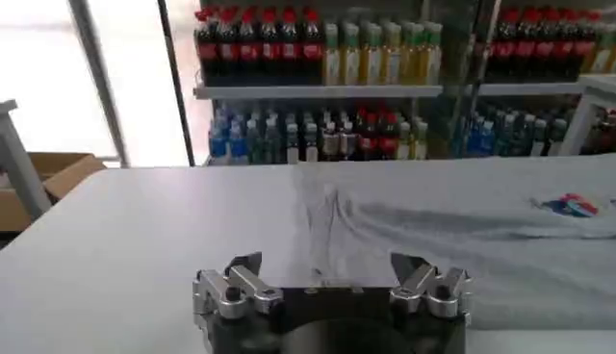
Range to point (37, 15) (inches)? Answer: 61.2 inches
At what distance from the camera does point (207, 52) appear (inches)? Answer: 42.1 inches
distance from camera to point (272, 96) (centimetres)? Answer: 111.1 centimetres
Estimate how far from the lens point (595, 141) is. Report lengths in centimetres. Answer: 126.9 centimetres
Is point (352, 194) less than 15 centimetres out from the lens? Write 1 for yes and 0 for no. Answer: 0
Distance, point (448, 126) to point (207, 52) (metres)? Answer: 0.881 metres
